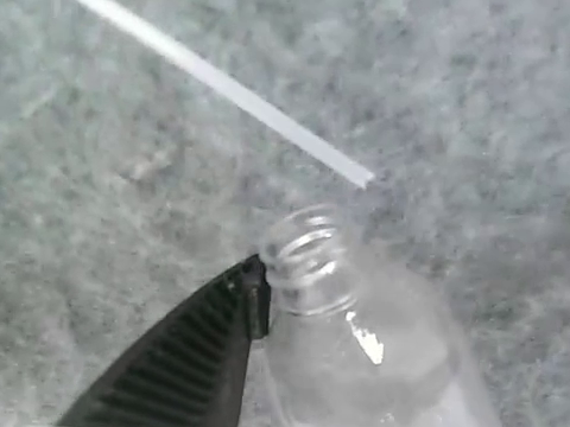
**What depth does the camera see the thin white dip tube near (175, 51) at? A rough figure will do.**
4 in, roughly.

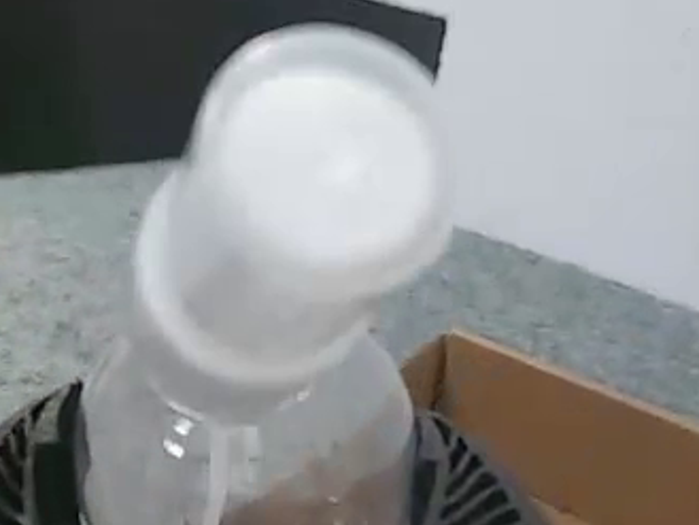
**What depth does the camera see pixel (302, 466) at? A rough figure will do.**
4 in, roughly.

